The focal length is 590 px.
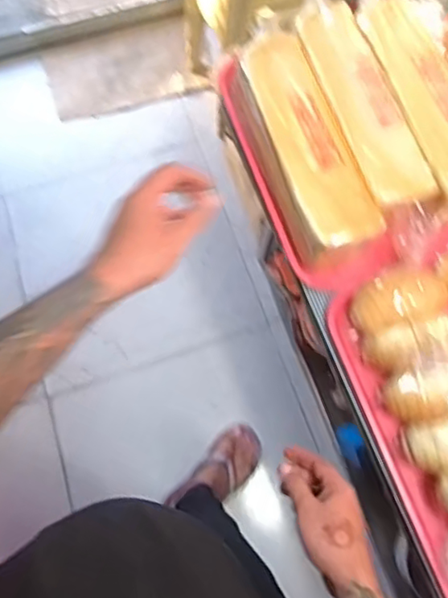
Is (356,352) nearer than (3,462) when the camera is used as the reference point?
Yes

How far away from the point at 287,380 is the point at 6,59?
1.300 metres

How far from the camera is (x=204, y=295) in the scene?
1.637 m

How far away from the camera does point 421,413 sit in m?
0.741

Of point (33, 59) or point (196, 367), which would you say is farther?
point (33, 59)

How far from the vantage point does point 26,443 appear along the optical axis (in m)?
1.460

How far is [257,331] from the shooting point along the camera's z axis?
1.588 metres

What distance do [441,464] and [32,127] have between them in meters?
1.472

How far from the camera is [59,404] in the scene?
1.490 meters

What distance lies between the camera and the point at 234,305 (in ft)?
5.285

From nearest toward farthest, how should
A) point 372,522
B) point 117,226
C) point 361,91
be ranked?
point 117,226 → point 361,91 → point 372,522

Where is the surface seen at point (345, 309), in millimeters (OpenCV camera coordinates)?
(166, 11, 825)

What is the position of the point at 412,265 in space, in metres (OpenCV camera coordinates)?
(0.240, -0.046, 0.761)

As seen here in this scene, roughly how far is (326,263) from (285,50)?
31.0cm

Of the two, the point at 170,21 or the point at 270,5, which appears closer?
the point at 270,5

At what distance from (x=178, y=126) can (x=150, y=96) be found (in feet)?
0.474

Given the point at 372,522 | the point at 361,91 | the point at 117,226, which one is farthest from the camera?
the point at 372,522

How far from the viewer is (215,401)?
151.3 centimetres

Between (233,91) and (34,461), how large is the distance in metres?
1.029

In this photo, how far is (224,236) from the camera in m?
1.618

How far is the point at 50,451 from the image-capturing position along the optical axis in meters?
1.477

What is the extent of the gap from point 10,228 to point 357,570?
1.328 m

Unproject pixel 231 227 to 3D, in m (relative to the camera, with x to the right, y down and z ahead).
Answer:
(0.020, -0.200, 1.608)
